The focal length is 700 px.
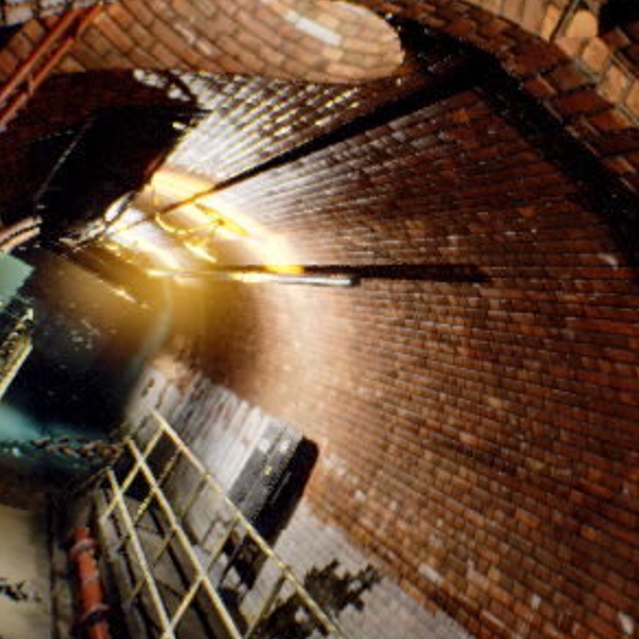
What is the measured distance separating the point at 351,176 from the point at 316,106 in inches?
30.4

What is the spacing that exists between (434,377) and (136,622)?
3288mm

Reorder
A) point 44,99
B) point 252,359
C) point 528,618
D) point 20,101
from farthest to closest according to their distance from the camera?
point 252,359 > point 528,618 > point 44,99 > point 20,101

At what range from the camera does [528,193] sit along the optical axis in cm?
370

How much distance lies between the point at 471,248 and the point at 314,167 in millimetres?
1353

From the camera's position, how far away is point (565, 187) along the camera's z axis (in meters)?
3.38

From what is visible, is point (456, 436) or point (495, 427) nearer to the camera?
point (495, 427)

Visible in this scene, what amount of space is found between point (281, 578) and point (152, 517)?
237 inches

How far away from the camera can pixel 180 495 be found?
12.3 m

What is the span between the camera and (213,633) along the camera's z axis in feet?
23.8

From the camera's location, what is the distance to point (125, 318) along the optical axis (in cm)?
2504

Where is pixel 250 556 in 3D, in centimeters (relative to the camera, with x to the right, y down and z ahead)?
(-69, 276, 889)

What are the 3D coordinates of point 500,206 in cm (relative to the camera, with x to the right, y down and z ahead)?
(116, -72, 430)

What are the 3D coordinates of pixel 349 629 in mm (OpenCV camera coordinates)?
(331, 2675, 6421)

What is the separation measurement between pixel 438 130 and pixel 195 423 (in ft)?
35.9

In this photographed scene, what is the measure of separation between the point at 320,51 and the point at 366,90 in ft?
1.36

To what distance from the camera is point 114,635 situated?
772 centimetres

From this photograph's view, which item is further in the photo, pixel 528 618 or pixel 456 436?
pixel 456 436

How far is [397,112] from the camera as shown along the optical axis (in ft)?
12.6

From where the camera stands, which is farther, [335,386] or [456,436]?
[335,386]

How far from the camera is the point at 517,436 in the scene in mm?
5249

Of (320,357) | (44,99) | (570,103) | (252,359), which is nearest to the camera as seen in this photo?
(570,103)

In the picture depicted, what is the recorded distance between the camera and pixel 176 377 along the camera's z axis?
17.1m
